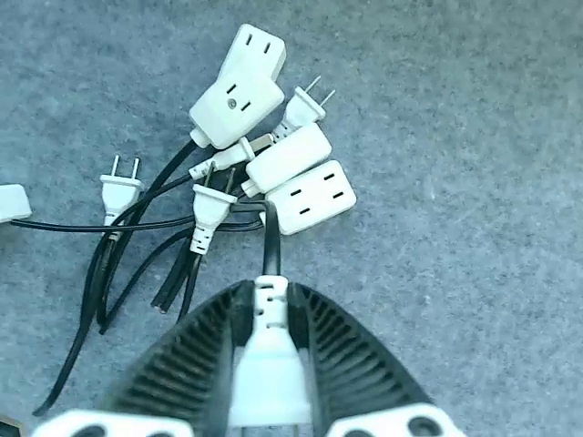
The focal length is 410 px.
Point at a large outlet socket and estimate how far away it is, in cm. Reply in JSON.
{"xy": [239, 76], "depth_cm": 22.9}
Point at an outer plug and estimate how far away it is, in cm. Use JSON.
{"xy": [119, 187], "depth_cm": 23.6}
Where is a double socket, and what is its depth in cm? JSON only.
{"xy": [314, 195], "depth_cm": 23.9}
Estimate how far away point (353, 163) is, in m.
0.260
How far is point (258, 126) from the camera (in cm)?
26.3
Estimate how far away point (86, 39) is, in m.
0.266
